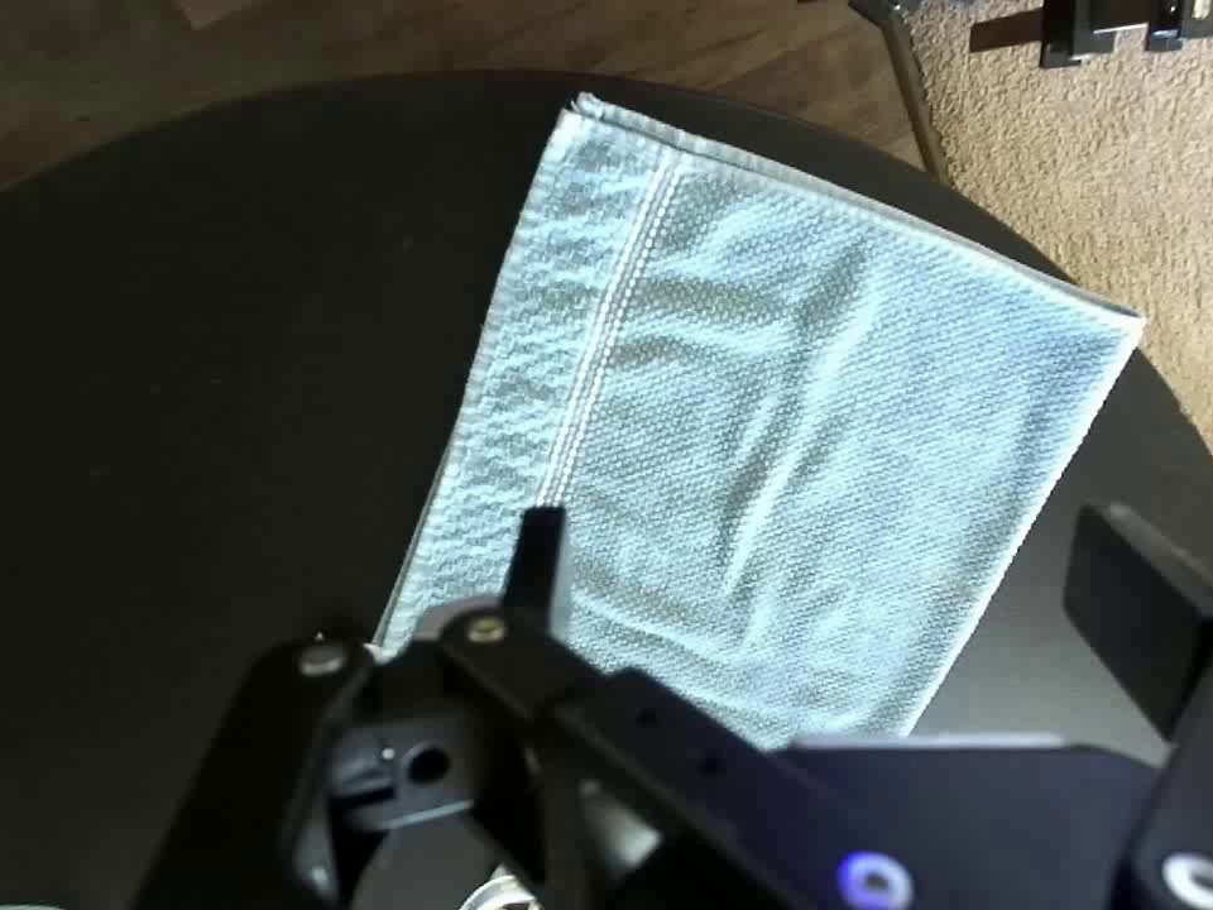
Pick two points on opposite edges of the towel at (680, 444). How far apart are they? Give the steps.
Physical size ≈ 33.9 cm
Endpoints: (471, 369), (1008, 562)
Size in pixels = √((1008 - 471)² + (562 - 369)²) = 571 px
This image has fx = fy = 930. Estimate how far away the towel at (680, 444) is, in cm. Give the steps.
Depth = focal length · physical size / size in pixels = 930 · 33.9 / 571 = 55.2 cm
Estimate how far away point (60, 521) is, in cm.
50.8
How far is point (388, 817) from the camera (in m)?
0.114
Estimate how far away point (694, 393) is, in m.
0.508
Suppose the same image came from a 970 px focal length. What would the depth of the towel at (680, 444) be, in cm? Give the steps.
Depth = focal length · physical size / size in pixels = 970 · 33.9 / 571 = 57.6 cm
